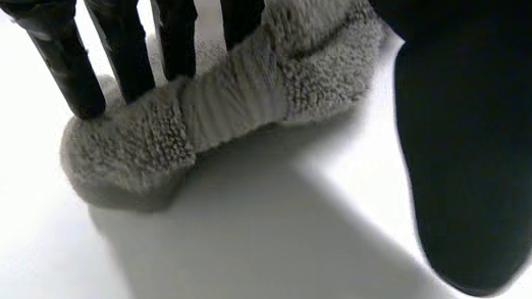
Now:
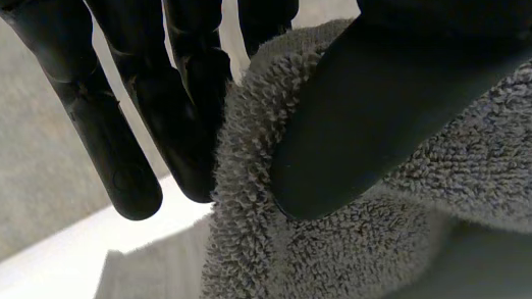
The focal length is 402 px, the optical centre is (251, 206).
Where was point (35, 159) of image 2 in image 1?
out of view
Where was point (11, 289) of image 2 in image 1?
out of view
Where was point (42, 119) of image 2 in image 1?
out of view
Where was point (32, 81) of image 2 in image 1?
out of view
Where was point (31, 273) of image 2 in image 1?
out of view
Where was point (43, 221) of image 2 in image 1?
out of view
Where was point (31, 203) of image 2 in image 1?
out of view
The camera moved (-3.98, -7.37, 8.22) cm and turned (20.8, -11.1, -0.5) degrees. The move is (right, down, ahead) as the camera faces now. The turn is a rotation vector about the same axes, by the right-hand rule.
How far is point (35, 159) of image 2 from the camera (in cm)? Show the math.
Match in image 1: out of view, so can't triangulate
Depth ≈ 62.8 cm
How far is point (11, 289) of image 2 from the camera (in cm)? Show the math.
Match in image 1: out of view, so can't triangulate
Depth ≈ 54.3 cm
